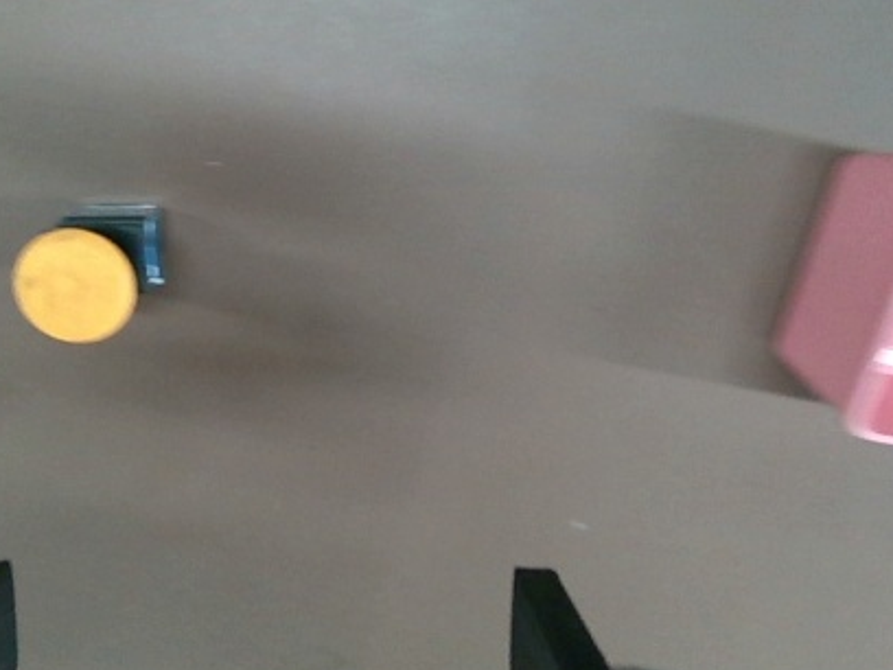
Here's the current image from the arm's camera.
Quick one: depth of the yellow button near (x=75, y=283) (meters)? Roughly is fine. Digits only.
0.28
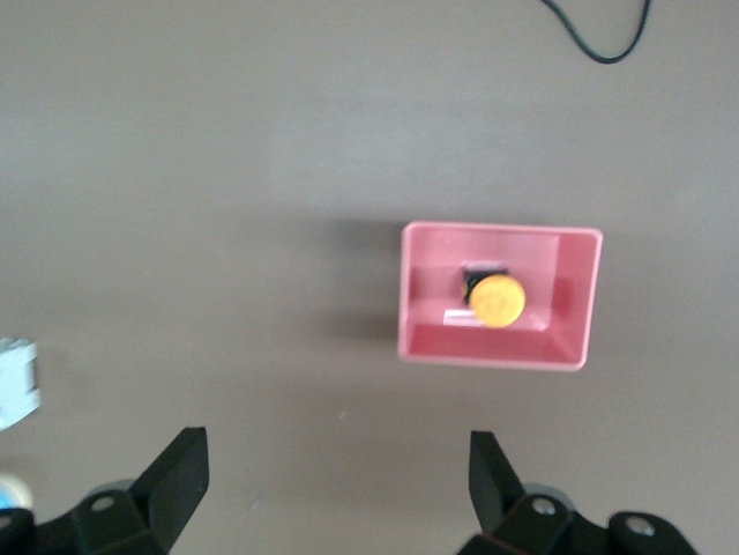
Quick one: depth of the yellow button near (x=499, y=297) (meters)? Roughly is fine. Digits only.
0.33
